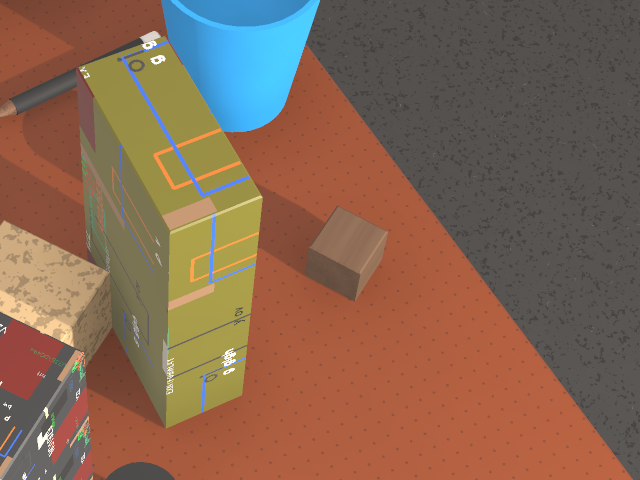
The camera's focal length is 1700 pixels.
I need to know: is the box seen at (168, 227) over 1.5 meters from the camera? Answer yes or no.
no
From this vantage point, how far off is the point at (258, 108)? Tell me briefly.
About 0.907 meters from the camera.
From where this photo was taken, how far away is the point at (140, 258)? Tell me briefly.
Its depth is about 0.739 meters.
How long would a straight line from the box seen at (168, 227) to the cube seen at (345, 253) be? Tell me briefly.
They're about 0.195 meters apart.
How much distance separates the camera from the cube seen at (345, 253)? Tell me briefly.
About 0.857 meters from the camera.
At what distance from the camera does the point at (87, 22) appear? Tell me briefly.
The point at (87, 22) sits about 0.957 meters away.
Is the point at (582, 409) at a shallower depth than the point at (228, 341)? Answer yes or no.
no
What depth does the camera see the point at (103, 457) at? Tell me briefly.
It's 0.820 meters away.
